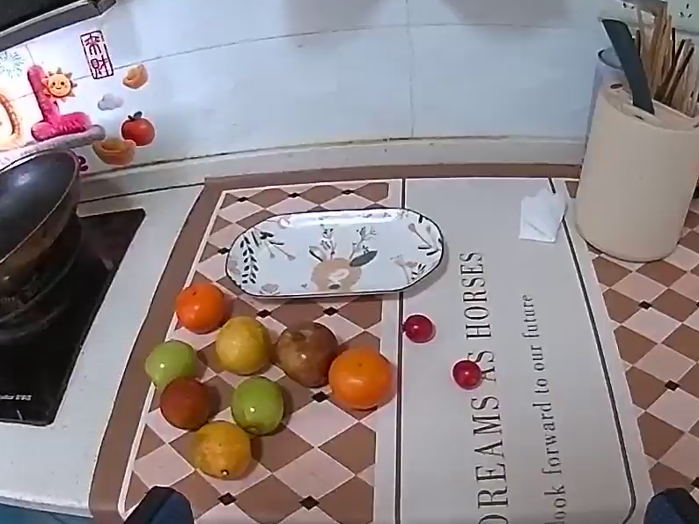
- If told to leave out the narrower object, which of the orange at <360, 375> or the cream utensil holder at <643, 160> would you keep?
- The cream utensil holder.
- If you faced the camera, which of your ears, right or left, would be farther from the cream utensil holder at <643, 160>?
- Right.
